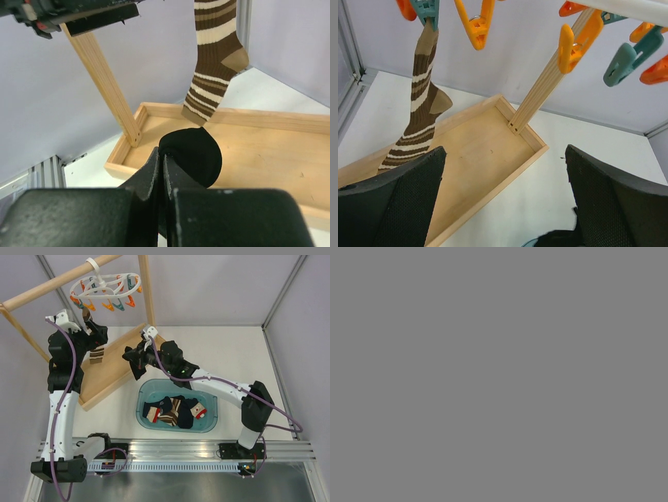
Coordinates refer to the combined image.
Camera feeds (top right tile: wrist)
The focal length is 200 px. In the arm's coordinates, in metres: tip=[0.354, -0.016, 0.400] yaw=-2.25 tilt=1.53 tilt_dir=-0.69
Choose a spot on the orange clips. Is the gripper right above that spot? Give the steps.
Orange clips: pixel (474, 23)
Where the gripper would land: (449, 227)
Error right in the picture ≈ -0.039 m, ignoring height (the point only appears right of the landing spot because of the viewpoint)
Error up in the picture ≈ 0.094 m
Picture right, in the arm's axes = (cos(yaw), sin(yaw)) = (cos(-2.25), sin(-2.25)) = (-0.628, -0.778)
Picture up, in the arm's axes = (-sin(yaw), cos(yaw)) = (0.778, -0.628)
Move = error right × picture right + error up × picture up = -0.039 × (-0.628, -0.778) + 0.094 × (0.778, -0.628) = (0.098, -0.029) m
Goal = tip + move = (0.354, -0.016) + (0.098, -0.029) = (0.452, -0.045) m
Distance to move = √(0.098² + (-0.029)²) = 0.102 m
Lined up (within 0.02 m)? 0.102 ≥ 0.02, so no
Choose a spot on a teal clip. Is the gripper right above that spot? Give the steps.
Teal clip: pixel (426, 9)
Where the gripper would land: (449, 227)
Error right in the picture ≈ -0.080 m
Error up in the picture ≈ 0.106 m
Picture right, in the arm's axes = (cos(yaw), sin(yaw)) = (cos(-2.25), sin(-2.25)) = (-0.628, -0.778)
Picture up, in the arm's axes = (-sin(yaw), cos(yaw)) = (0.778, -0.628)
Move = error right × picture right + error up × picture up = -0.080 × (-0.628, -0.778) + 0.106 × (0.778, -0.628) = (0.133, -0.004) m
Goal = tip + move = (0.354, -0.016) + (0.133, -0.004) = (0.487, -0.020) m
Distance to move = √(0.133² + (-0.004)²) = 0.133 m
Lined up (within 0.02 m)? 0.133 ≥ 0.02, so no
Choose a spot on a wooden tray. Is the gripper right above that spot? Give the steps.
Wooden tray: pixel (488, 155)
Where the gripper would land: (449, 227)
Error right in the picture ≈ 0.082 m
Error up in the picture ≈ 0.200 m
Picture right, in the arm's axes = (cos(yaw), sin(yaw)) = (cos(-2.25), sin(-2.25)) = (-0.628, -0.778)
Picture up, in the arm's axes = (-sin(yaw), cos(yaw)) = (0.778, -0.628)
Move = error right × picture right + error up × picture up = 0.082 × (-0.628, -0.778) + 0.200 × (0.778, -0.628) = (0.104, -0.189) m
Goal = tip + move = (0.354, -0.016) + (0.104, -0.189) = (0.458, -0.205) m
Distance to move = √(0.104² + (-0.189)²) = 0.216 m
Lined up (within 0.02 m)? 0.216 ≥ 0.02, so no
